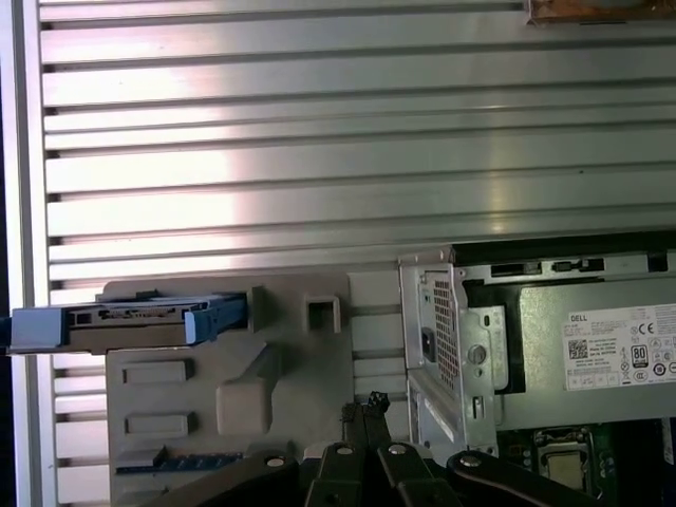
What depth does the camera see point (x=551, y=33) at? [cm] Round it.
Somewhere near 39 cm.
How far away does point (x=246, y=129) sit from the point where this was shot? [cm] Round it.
About 38 cm from the camera.
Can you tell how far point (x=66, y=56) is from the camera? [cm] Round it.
38 cm.
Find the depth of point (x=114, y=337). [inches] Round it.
It's 9 in away.
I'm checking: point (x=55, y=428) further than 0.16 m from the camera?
yep
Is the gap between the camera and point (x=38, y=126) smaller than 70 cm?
yep
